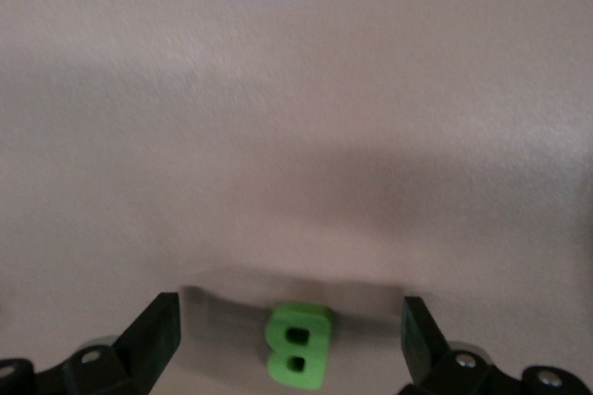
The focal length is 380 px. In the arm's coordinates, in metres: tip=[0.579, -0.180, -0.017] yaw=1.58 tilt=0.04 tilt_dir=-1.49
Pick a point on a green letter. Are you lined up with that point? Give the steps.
Green letter: pixel (296, 341)
Where the gripper would land: (291, 313)
Offset right in the image ≈ 0.004 m
Offset up in the image ≈ -0.004 m
Image right, in the arm's axes = (cos(yaw), sin(yaw)) = (cos(1.58), sin(1.58)) = (-0.009, 1.000)
Image up, in the arm's axes = (-sin(yaw), cos(yaw)) = (-1.000, -0.009)
Move = offset right × image right + offset up × image up = 0.004 × (-0.009, 1.000) + (-0.004) × (-1.000, -0.009) = (0.004, 0.004) m
Goal = tip + move = (0.579, -0.180) + (0.004, 0.004) = (0.583, -0.176) m
Length of the move = √(0.004² + 0.004²) = 0.006 m
Lined up (within 0.02 m)? 0.006 < 0.02, so yes
